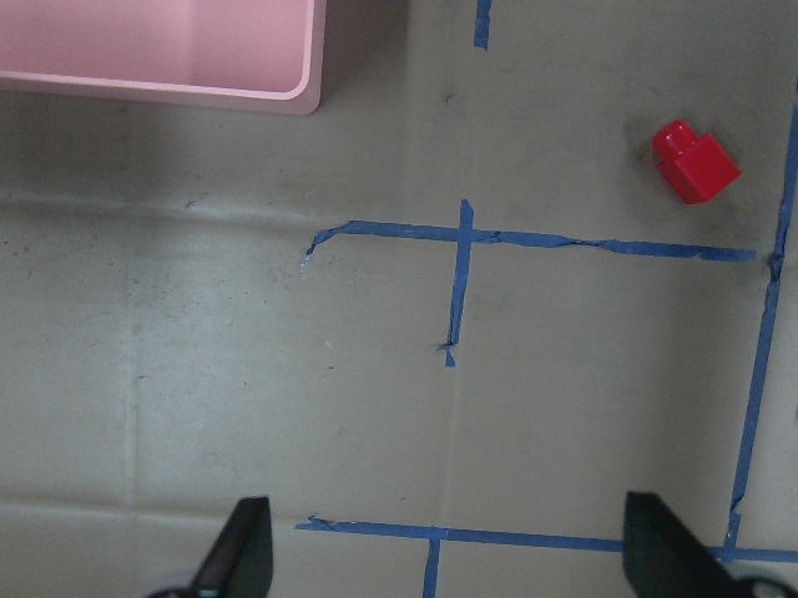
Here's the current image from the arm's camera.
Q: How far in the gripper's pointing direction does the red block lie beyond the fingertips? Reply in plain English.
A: Approximately 25.5 centimetres.
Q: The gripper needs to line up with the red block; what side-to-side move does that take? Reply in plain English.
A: Maybe 19.3 centimetres right.
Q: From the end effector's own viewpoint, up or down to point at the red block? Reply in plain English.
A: The answer is up.
